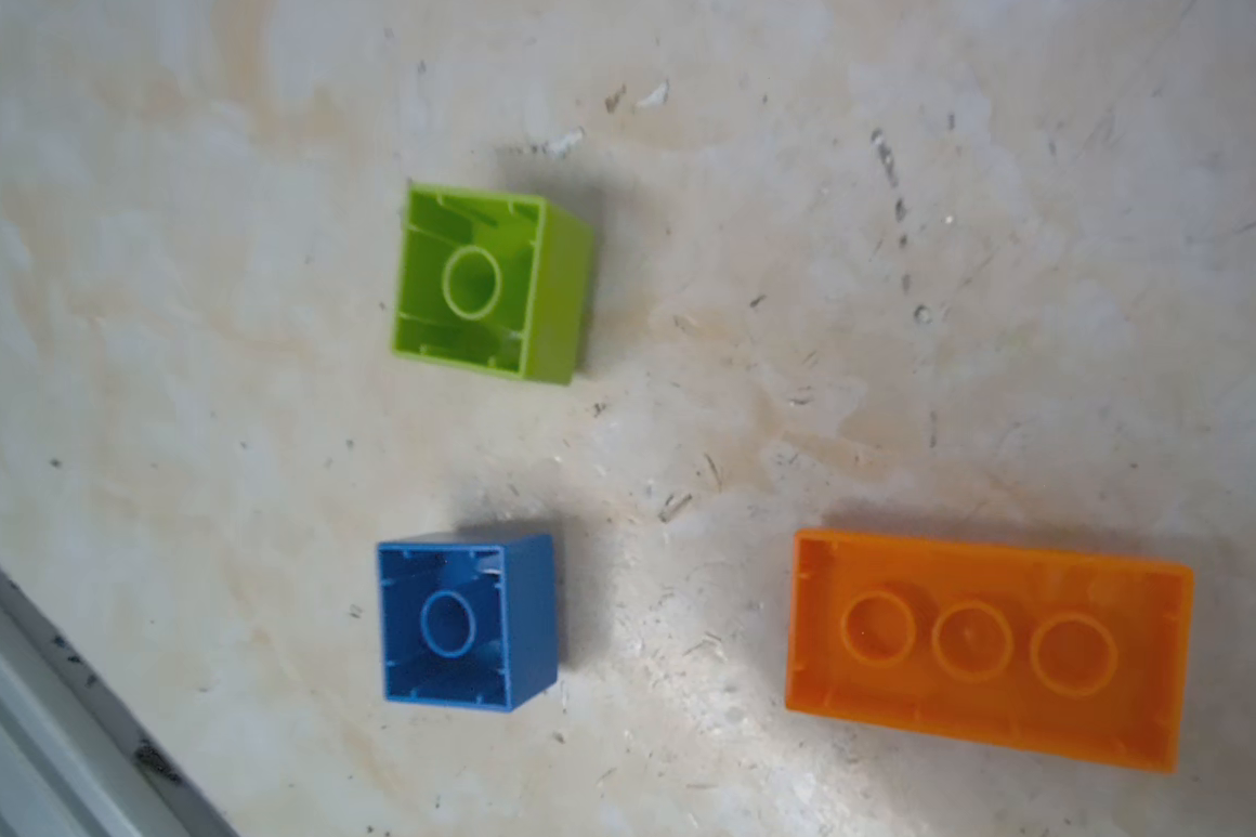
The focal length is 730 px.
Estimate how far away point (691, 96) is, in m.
0.15
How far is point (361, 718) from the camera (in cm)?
18.3
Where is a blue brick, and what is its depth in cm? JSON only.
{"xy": [466, 590], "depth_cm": 14.9}
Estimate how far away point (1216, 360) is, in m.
0.12
